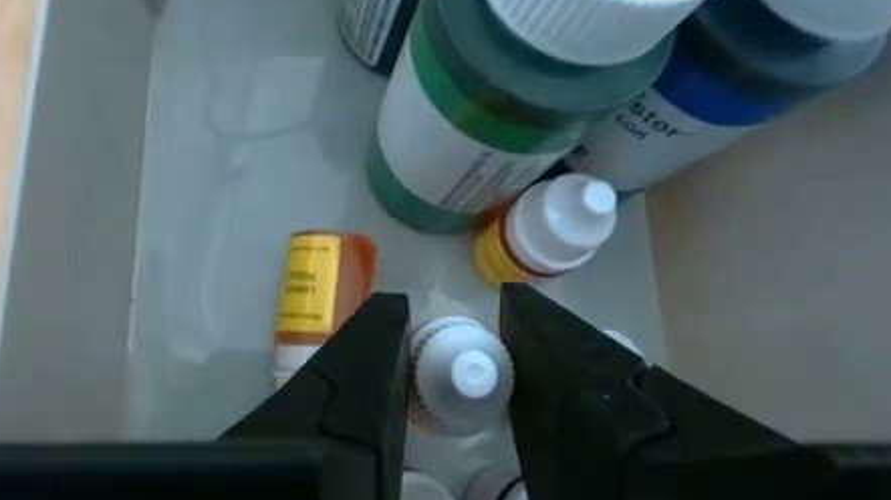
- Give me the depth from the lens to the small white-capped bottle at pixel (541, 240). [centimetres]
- Approximately 12 cm.
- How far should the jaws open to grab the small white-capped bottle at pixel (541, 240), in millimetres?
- Approximately 17 mm.
